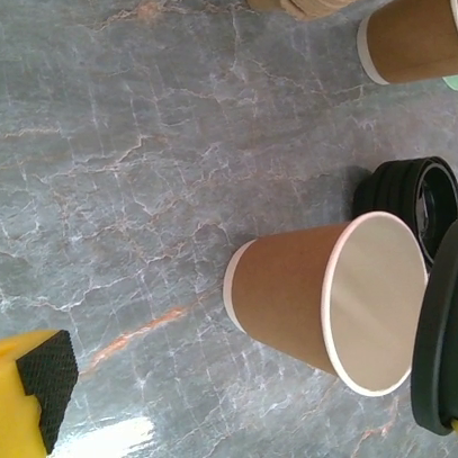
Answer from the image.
gripper-frame offset to the kraft cup located at x=454, y=25?
[A] left 4.8 in; down 1.6 in; forward 10.1 in [B] left 4.8 in; up 1.6 in; forward 10.1 in [C] right 4.8 in; up 1.6 in; forward 10.1 in [D] right 4.8 in; down 1.6 in; forward 10.1 in
[C] right 4.8 in; up 1.6 in; forward 10.1 in
